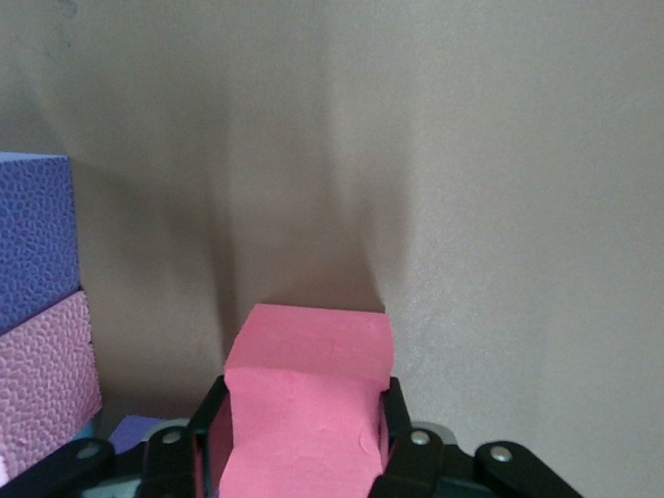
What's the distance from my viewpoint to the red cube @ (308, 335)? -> Somewhere near 16.2 cm.
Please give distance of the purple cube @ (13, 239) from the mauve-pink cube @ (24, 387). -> About 5.5 cm, straight-line.
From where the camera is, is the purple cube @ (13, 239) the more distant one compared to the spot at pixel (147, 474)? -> yes
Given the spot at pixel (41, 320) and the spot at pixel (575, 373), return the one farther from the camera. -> The spot at pixel (575, 373).
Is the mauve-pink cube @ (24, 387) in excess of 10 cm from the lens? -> yes
